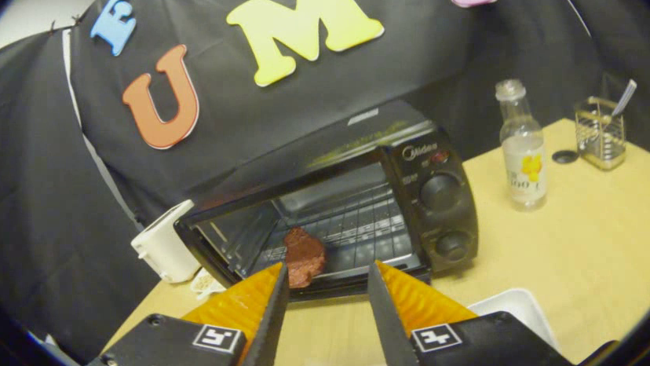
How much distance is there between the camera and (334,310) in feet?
0.980

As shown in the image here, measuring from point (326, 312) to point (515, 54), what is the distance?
787 millimetres

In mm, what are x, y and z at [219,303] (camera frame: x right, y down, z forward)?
(-48, 63, 96)

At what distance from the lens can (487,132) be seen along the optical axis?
55.6 cm

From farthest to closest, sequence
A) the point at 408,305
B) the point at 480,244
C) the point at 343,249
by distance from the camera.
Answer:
the point at 343,249
the point at 480,244
the point at 408,305

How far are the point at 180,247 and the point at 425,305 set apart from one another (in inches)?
25.77

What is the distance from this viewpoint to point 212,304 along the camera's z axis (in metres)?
0.094

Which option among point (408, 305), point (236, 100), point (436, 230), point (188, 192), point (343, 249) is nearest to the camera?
point (408, 305)

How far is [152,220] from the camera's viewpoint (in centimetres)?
85.1

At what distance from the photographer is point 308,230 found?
1.561 feet

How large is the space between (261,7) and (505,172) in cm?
74.2

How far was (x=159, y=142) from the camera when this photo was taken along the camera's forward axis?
2.299ft

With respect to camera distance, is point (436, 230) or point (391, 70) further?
point (391, 70)

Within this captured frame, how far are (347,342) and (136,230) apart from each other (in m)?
0.827

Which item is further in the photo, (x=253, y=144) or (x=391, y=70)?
(x=253, y=144)

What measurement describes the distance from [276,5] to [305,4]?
0.080 meters

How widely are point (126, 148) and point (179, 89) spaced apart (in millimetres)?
378

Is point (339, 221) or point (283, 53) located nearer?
point (339, 221)

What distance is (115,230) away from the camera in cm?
61.3

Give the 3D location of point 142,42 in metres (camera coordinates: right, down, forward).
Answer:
(-0.636, -0.535, 0.557)

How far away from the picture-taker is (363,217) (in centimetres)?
44.6

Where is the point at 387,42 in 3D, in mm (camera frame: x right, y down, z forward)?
(154, -387, 513)

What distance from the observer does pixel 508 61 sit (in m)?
0.459
